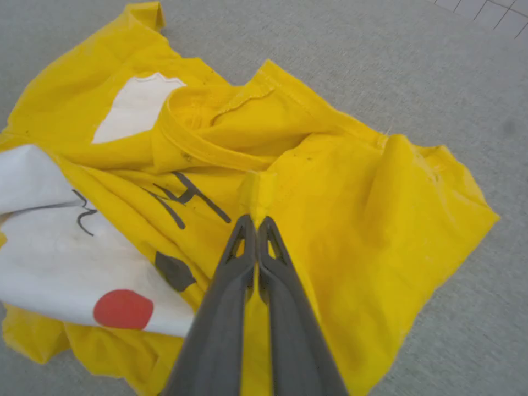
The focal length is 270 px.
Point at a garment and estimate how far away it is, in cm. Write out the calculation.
Pixel: (153, 147)
Edges: (101, 374), (246, 83)
Span in the image = √((246 - 101)² + (374 - 83)²) = 325 px
Actual span ≈ 17.1 cm
Depth = focal length × actual span / span in the image = 270 × 17.1 / 325 = 14.2 cm
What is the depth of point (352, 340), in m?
0.112
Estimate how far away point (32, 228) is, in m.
0.130
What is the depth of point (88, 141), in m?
0.168
